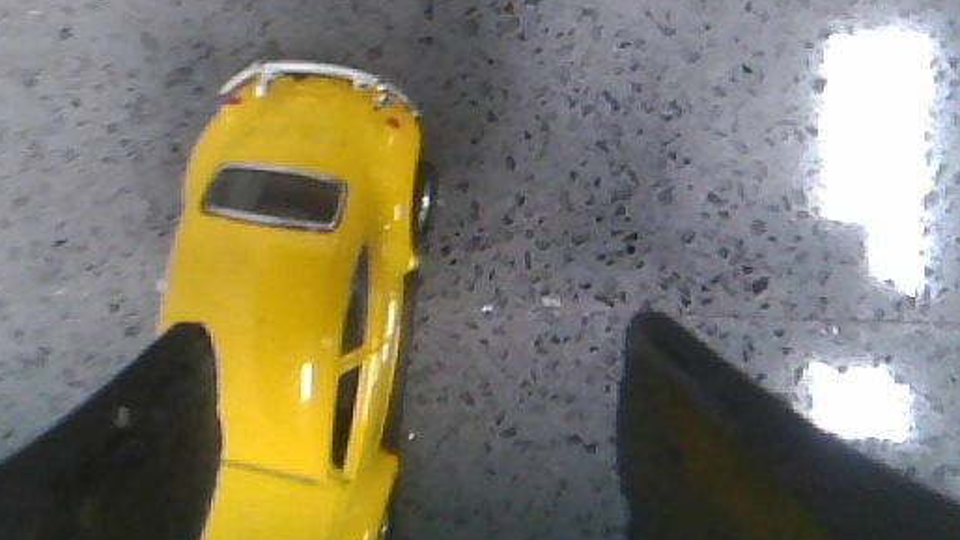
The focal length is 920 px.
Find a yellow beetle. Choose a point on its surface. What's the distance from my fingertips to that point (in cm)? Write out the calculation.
Where the fingertips would meet: pixel (406, 428), depth: about 11.6 cm
Yellow beetle: pixel (310, 184), depth: about 15.6 cm
Forward = object depth - fingertip depth = 15.6 - 11.6 = 4.0 cm
Right of the fingertips: about -1.6 cm
Down from the fingertips: about -3.0 cm
Distance = sqrt(forward^2 + right^2 + down^2) = sqrt(4.0^2 + (-1.6)^2 + (-3.0)^2) = 5.2 cm
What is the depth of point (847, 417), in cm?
17.4
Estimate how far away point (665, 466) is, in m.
0.09
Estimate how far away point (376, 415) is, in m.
0.17
